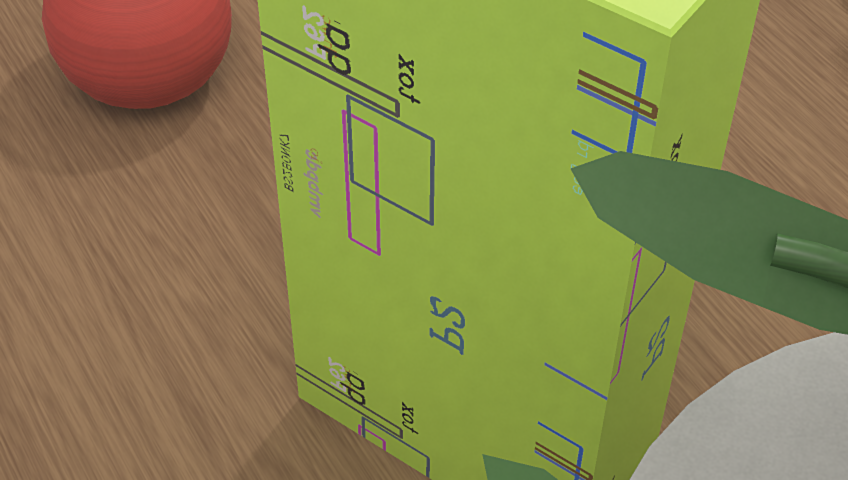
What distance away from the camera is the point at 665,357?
340 millimetres

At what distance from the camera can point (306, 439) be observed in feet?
1.291

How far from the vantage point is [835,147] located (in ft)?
1.534

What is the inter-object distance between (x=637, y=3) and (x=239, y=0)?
0.298m

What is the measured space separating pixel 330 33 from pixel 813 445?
4.75 inches

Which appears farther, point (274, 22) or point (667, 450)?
point (274, 22)

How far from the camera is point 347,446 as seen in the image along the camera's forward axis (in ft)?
1.287

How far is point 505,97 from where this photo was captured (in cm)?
26.7

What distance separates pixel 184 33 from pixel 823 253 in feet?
1.009

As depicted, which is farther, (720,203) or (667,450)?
(667,450)

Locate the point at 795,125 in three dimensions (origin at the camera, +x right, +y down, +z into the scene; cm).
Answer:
(12.2, -3.7, 47.4)

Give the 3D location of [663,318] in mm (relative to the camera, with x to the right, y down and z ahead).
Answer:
(53, 17, 320)

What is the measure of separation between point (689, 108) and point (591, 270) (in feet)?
0.135

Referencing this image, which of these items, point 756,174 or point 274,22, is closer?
point 274,22

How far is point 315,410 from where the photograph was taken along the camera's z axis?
400 mm

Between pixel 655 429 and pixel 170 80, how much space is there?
18.7 cm

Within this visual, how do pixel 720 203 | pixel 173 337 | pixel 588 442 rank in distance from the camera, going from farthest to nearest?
pixel 173 337 > pixel 588 442 > pixel 720 203

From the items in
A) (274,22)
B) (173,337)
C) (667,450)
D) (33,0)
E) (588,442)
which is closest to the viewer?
(667,450)

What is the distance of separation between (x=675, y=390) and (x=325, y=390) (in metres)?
0.098

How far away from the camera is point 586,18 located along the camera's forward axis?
24.2 cm

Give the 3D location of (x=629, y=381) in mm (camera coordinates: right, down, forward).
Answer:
(45, 31, 320)

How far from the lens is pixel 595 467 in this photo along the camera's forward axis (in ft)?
1.087

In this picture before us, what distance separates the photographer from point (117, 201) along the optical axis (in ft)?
1.477
